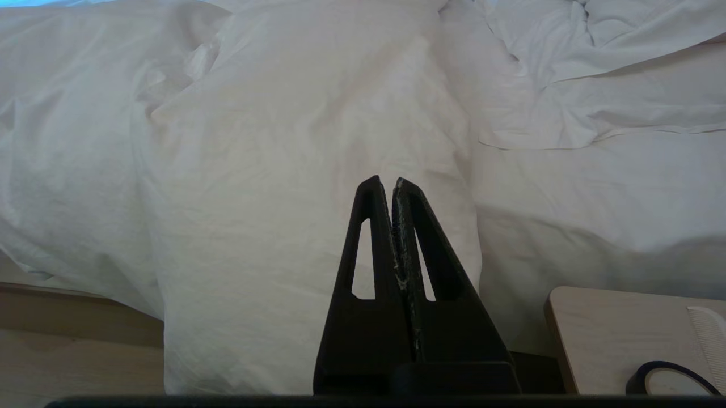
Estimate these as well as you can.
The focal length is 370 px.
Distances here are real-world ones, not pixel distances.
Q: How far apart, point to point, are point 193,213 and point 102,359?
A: roughly 73.6 centimetres
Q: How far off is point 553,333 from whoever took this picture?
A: roughly 32.4 centimetres
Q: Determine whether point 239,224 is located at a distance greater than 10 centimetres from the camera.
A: yes
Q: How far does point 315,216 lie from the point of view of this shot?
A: roughly 30.6 centimetres
